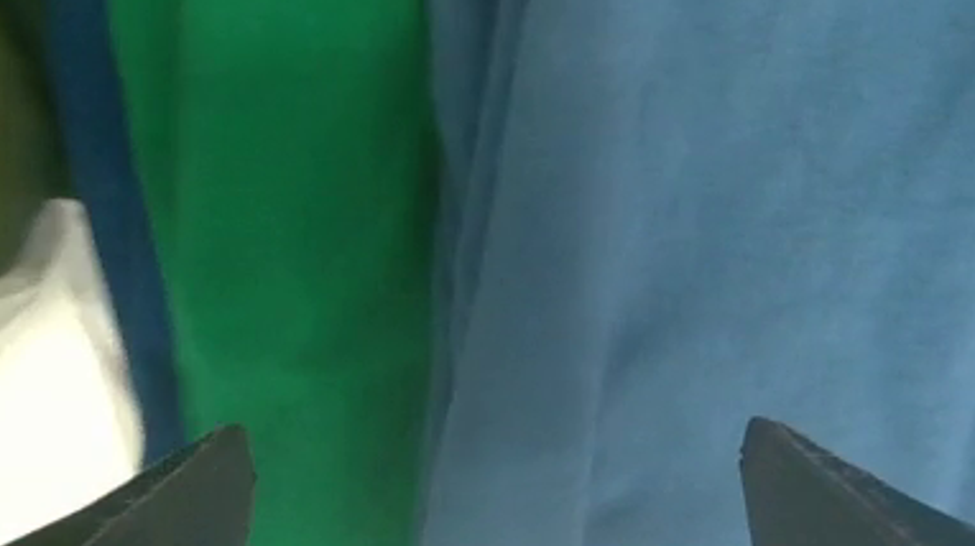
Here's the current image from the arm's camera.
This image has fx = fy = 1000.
**Question:** Suppose the folded teal-blue t-shirt located at (x=833, y=141) gets flicked horizontally so it leaves the picture as soon as possible. Does it go left or right?
**Answer:** right

**Question:** Does the folded teal-blue t-shirt located at (x=833, y=141) come before or after the image centre in a right-to-left scan?
**Answer:** before

